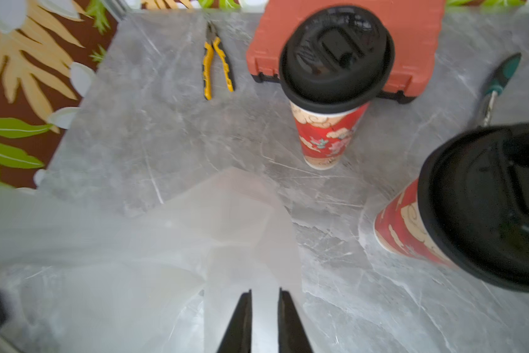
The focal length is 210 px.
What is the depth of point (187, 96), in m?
0.424
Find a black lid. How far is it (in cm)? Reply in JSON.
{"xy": [338, 56], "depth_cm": 15.3}
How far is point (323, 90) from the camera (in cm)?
15.6
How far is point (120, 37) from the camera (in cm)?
53.0
